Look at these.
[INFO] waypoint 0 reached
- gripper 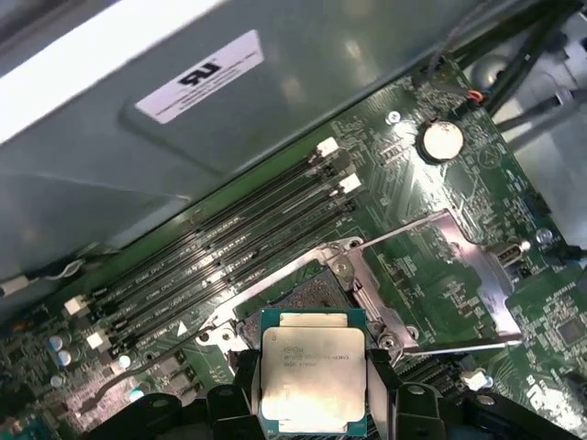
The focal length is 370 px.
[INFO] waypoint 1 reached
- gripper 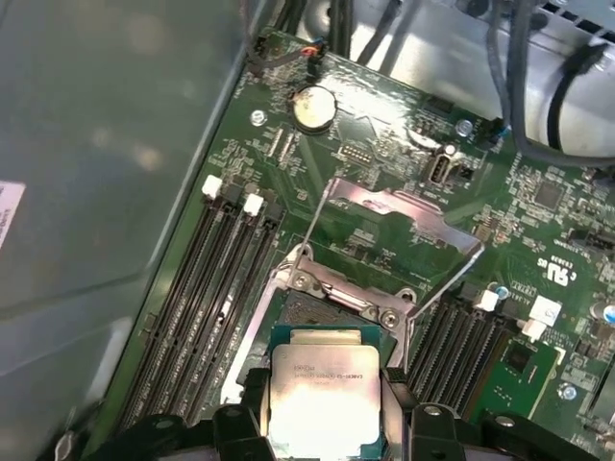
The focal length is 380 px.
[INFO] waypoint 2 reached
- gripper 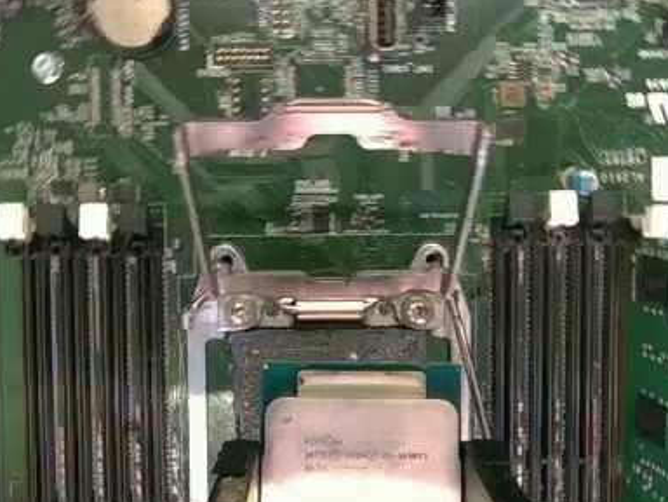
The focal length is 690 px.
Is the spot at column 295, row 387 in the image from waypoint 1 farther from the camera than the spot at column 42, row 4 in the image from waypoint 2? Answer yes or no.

No

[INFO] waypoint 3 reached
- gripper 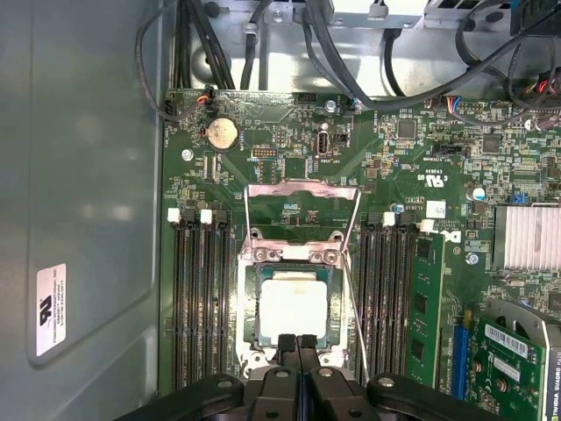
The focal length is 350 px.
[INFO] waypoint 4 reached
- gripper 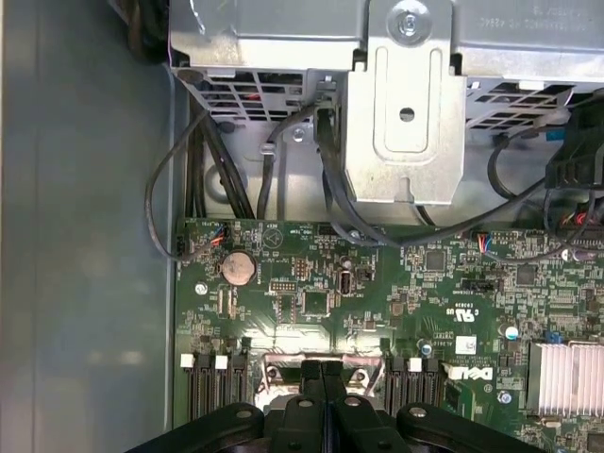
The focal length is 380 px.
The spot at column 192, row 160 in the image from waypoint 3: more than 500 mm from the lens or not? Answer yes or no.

No

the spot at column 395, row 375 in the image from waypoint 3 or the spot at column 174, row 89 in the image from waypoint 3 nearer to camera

The spot at column 395, row 375 in the image from waypoint 3

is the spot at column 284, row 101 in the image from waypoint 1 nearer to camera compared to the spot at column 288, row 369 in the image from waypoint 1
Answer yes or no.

No

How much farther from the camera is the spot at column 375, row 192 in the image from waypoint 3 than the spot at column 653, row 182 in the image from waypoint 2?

48 mm

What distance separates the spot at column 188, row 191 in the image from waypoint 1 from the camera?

About 188 mm

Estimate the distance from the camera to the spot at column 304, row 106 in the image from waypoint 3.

About 233 mm

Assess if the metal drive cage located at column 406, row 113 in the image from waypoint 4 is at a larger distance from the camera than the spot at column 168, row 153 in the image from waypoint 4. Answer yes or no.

No

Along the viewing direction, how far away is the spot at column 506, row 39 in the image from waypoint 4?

About 151 mm

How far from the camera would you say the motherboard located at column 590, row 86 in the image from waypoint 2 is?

About 183 mm

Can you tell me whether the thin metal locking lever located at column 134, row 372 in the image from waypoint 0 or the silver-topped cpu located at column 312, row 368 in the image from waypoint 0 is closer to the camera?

The silver-topped cpu

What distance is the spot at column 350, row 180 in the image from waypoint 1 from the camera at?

About 188 mm

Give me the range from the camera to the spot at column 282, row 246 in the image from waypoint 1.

About 189 mm

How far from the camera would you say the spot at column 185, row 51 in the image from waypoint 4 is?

About 151 mm

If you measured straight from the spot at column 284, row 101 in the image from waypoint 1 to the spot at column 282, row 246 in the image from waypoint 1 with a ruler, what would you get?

About 72 mm

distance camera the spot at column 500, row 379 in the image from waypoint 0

About 193 mm

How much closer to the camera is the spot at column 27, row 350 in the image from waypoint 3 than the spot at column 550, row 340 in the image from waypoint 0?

78 mm

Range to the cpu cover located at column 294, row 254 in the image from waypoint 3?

About 229 mm

